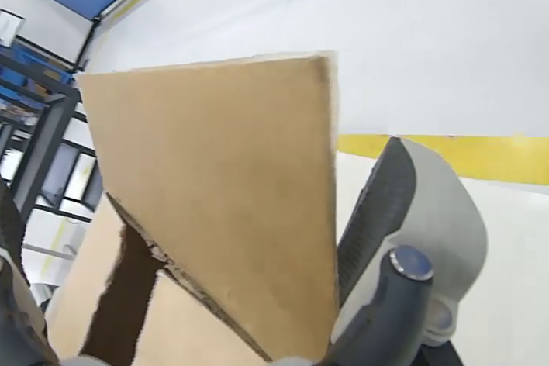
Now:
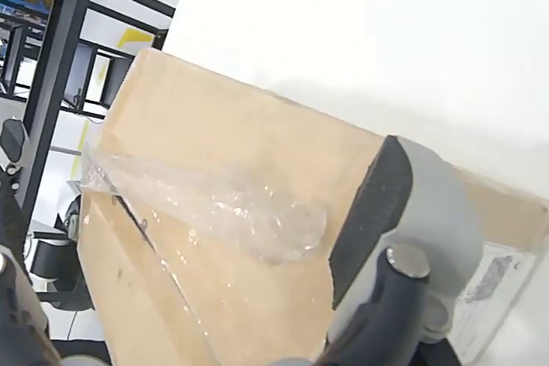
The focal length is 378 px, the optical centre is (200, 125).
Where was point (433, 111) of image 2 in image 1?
hidden
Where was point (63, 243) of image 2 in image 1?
hidden
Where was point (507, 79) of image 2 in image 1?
hidden
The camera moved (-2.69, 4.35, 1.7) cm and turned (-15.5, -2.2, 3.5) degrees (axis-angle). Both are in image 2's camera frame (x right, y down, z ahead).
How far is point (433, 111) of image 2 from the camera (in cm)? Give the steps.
Match in image 1: hidden, so can't triangulate
Depth by eye ≈ 28.0 cm
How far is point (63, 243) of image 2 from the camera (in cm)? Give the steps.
Match in image 1: hidden, so can't triangulate
Depth by eye ≈ 146.3 cm
